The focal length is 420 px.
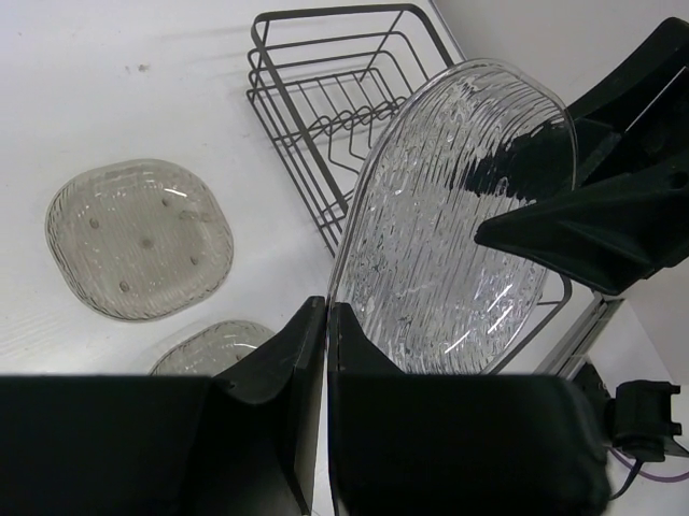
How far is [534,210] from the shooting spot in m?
0.19

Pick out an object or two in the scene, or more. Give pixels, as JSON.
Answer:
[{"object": "clear plate", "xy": [431, 247]}]

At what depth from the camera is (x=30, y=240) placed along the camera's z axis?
34.3cm

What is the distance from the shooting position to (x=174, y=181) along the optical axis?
1.367 ft

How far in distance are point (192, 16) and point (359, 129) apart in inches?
9.19

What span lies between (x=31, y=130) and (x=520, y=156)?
0.40m

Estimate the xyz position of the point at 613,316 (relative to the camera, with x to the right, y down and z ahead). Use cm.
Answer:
(46.7, 9.5, 72.9)

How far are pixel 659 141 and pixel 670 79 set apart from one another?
0.03 metres

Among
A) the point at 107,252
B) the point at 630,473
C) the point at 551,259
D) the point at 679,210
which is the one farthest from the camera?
the point at 630,473

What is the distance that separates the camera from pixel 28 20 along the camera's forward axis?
38.9 centimetres

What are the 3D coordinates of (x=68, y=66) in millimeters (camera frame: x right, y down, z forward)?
(-261, -186, 396)

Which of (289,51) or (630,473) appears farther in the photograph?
(630,473)

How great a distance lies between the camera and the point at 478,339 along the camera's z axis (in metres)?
0.22

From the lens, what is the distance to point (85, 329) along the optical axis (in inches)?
13.58

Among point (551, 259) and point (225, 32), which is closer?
point (551, 259)

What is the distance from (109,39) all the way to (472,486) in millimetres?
523

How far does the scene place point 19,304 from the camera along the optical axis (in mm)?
328

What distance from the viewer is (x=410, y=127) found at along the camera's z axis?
0.507 ft
